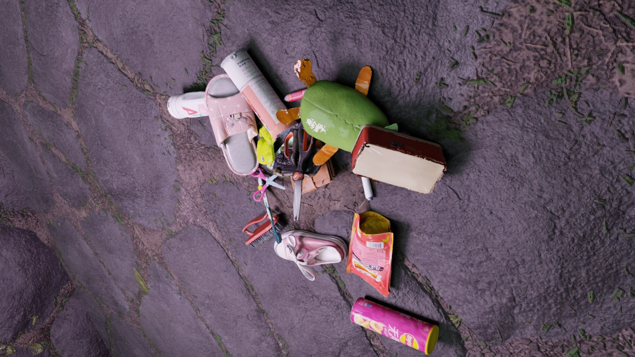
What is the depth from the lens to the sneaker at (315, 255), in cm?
120.2
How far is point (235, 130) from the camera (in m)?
1.118
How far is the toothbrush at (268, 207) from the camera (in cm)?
122.4
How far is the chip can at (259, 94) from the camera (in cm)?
106.2
